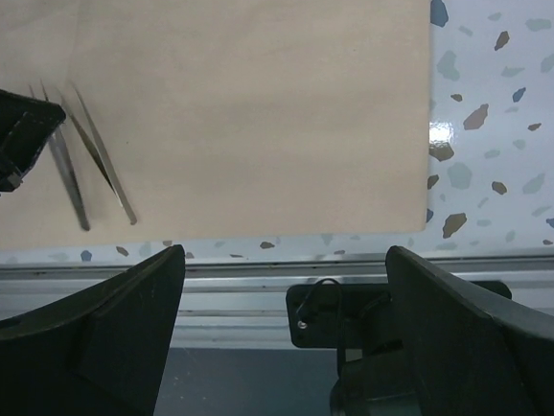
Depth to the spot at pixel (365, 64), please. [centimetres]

About 27.1 cm from the camera.

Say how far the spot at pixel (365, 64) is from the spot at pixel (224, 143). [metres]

approx 0.126 m

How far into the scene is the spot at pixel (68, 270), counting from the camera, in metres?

0.401 m or so.

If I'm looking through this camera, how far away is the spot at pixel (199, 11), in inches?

The camera is 10.8 in from the spot at pixel (199, 11).

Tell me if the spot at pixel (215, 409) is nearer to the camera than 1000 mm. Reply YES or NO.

YES

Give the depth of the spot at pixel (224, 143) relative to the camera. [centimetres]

Estimated at 31.3 cm.

